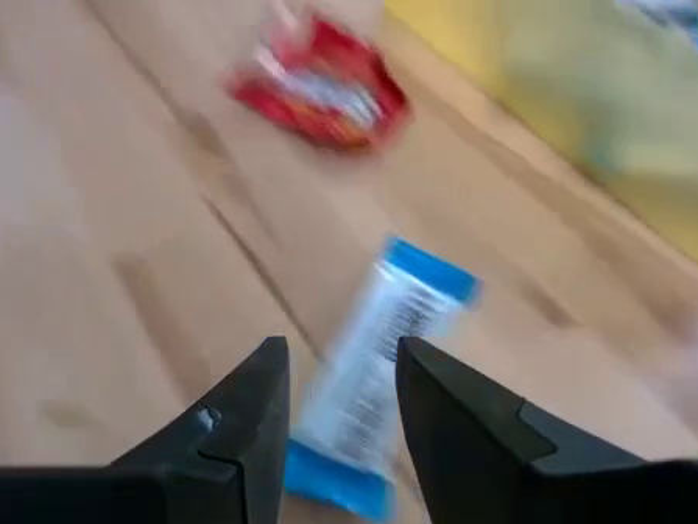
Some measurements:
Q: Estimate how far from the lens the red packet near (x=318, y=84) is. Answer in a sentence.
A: By my estimate, the red packet near (x=318, y=84) is 24.0 centimetres from the camera.
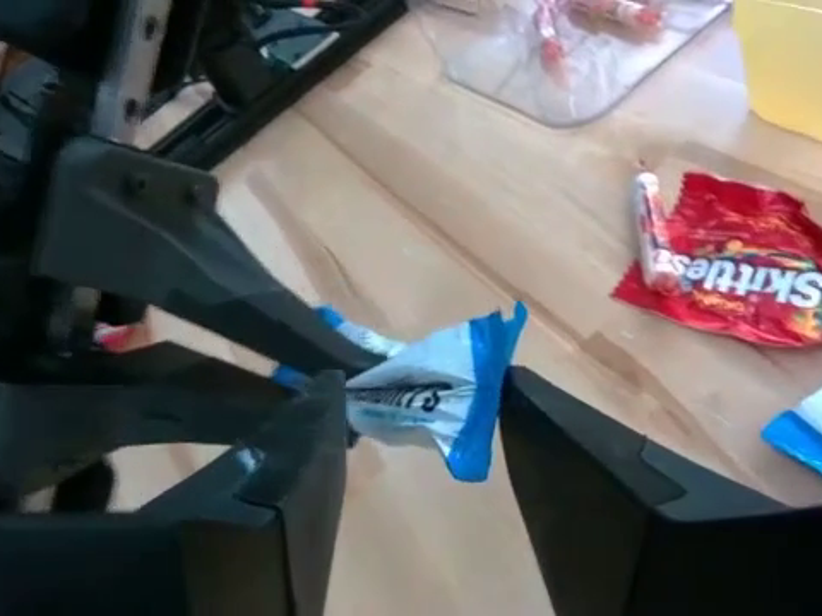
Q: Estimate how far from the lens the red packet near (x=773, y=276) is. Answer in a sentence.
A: By my estimate, the red packet near (x=773, y=276) is 21.4 centimetres from the camera.
